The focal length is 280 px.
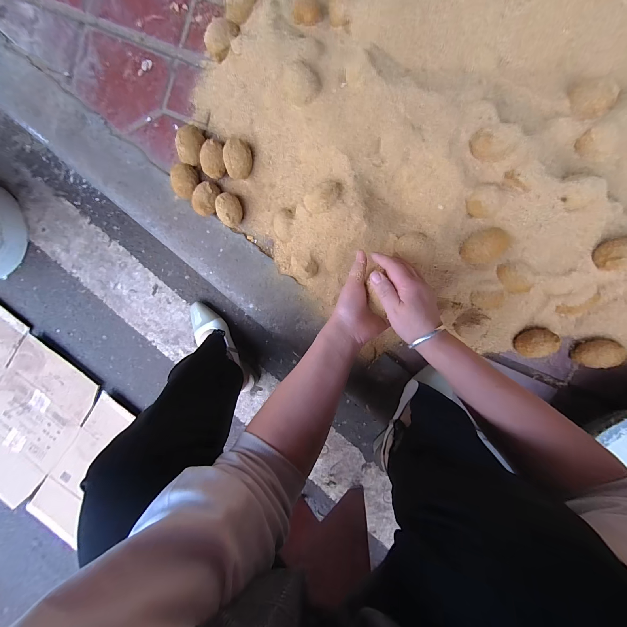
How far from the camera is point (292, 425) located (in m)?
0.306

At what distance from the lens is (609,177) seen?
428 millimetres

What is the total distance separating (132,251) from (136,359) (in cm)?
28.1

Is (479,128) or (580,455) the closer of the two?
(580,455)

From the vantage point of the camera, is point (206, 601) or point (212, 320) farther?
point (212, 320)

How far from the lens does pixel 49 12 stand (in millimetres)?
565

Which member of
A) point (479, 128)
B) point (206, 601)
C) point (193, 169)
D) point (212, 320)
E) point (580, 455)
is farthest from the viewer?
point (212, 320)

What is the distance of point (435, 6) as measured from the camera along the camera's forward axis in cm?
42.1

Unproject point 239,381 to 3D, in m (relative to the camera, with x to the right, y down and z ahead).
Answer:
(-0.152, 0.139, 0.569)

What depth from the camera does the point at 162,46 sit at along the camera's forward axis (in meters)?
0.544

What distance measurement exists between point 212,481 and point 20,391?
878mm

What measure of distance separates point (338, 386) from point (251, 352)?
1.332 ft

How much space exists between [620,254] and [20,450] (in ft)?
4.570

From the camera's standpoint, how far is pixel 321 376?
33.3cm

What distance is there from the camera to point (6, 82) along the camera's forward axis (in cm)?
60.7

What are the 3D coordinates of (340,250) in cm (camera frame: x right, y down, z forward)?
(4.6, -10.9, 47.7)

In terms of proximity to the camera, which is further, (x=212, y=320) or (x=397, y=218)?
(x=212, y=320)

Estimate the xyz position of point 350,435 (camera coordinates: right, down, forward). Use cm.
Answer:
(9.2, 30.8, 69.7)

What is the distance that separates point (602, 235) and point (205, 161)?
26.38 inches

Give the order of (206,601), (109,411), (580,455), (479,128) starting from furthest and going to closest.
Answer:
(109,411), (479,128), (580,455), (206,601)

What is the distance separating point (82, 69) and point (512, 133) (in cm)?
82.1

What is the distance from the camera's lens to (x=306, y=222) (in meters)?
0.486

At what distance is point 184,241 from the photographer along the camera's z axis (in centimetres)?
57.5
